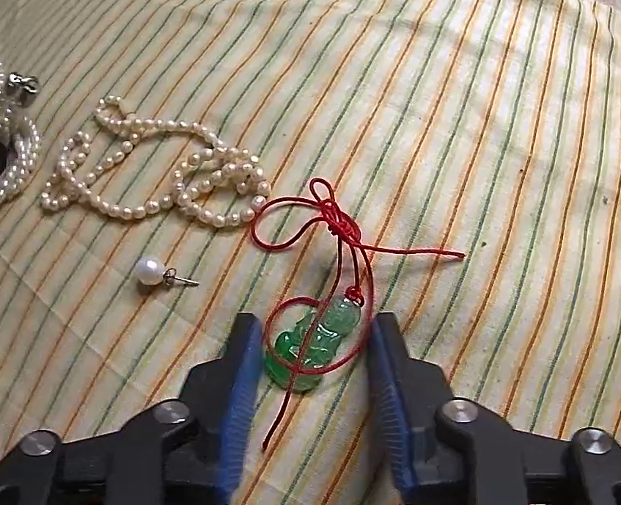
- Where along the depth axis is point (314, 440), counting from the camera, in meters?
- 0.114 m
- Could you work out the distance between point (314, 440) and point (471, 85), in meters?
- 0.131 m
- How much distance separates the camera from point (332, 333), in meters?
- 0.122 m
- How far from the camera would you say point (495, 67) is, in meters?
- 0.154 m
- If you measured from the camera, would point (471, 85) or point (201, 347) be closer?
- point (201, 347)
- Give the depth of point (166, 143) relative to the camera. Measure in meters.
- 0.151 m
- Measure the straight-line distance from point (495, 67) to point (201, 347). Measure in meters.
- 0.145 m
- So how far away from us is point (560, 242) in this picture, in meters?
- 0.128 m
